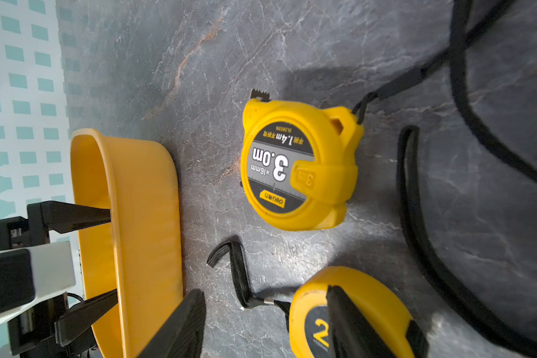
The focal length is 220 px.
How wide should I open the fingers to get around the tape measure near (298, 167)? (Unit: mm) Approximately 59mm.
